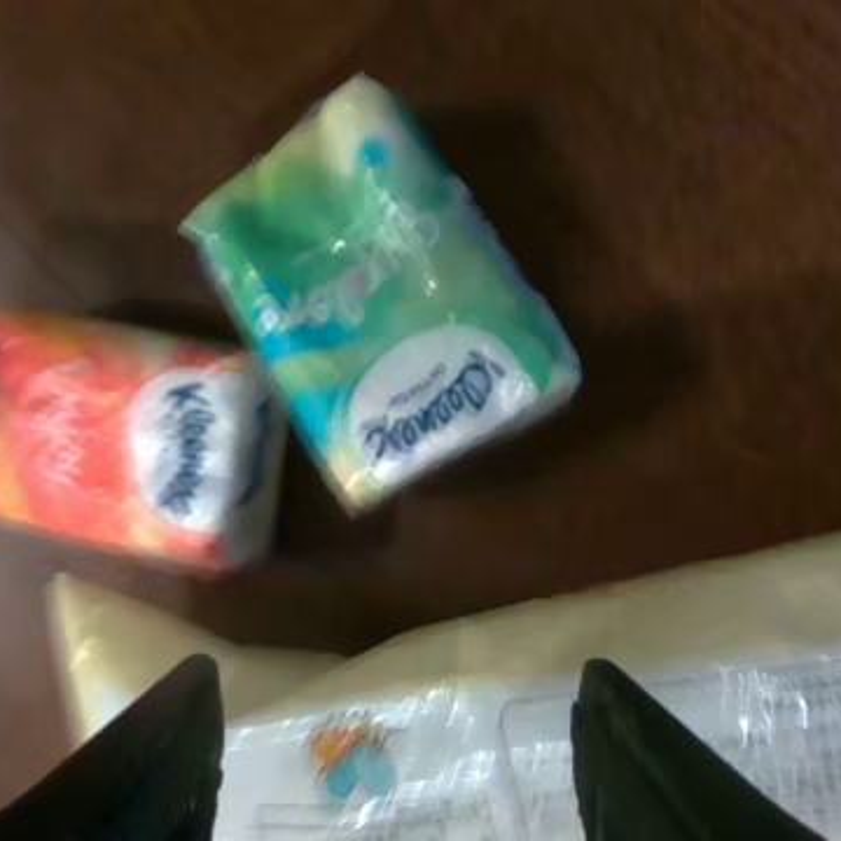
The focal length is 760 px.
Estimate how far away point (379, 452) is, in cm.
14.9
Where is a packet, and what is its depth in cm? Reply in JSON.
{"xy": [129, 419], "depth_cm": 16.5}
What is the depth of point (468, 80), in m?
0.171
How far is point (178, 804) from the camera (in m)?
0.079
